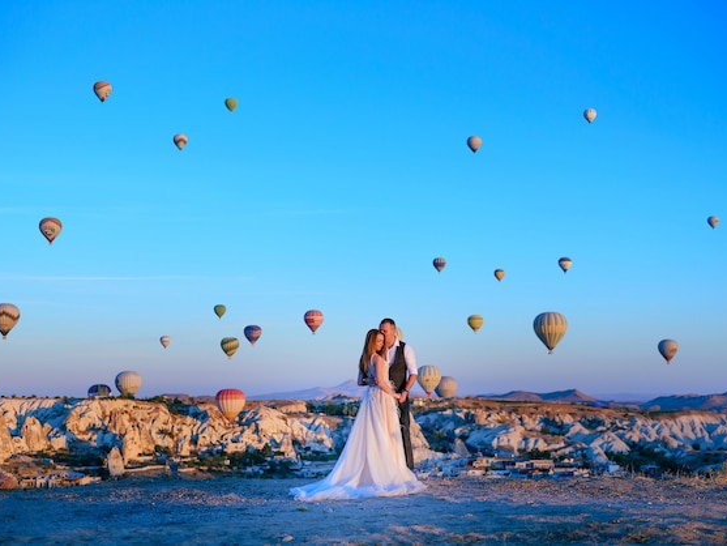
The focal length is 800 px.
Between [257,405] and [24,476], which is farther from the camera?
[257,405]

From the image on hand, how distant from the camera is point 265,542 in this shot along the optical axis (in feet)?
29.0

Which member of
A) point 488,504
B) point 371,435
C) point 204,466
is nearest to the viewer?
point 488,504

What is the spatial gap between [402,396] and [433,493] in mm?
1773

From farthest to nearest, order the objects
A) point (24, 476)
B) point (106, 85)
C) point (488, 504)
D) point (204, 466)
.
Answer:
point (106, 85), point (204, 466), point (24, 476), point (488, 504)

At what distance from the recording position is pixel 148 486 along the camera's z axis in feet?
51.6

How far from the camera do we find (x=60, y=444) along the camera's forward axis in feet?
124

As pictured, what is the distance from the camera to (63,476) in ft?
70.6

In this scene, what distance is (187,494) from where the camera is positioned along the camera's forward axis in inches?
543

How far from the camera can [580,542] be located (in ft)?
28.3

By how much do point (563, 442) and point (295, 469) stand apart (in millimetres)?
27745

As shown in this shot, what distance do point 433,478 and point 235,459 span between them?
23.3 meters

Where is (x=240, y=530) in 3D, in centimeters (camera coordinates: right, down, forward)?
(-147, 310, 965)

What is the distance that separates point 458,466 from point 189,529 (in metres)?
13.3

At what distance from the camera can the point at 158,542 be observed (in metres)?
9.06

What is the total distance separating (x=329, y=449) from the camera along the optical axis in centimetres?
4746

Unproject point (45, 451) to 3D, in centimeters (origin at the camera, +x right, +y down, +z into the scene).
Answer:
(-1431, 801, 3604)

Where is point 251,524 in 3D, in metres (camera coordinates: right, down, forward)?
(-1.42, 3.17, 10.14)

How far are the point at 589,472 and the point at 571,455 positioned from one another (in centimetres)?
2500

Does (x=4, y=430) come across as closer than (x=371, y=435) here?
No

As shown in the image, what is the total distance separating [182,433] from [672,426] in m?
51.1

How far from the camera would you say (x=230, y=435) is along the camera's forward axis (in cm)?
4514

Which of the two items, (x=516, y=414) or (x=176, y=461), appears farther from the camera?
(x=516, y=414)
